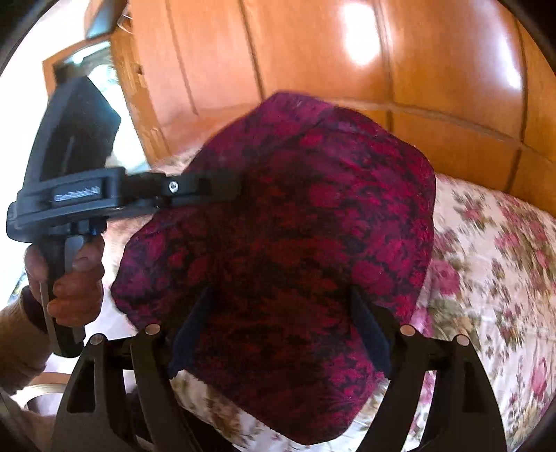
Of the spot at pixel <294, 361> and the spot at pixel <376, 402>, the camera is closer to the spot at pixel <294, 361>.
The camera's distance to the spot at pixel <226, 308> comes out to 5 in.
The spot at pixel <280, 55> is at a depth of 18 in.
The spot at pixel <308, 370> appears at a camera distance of 4 in.
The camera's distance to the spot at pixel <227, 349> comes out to 4 in.
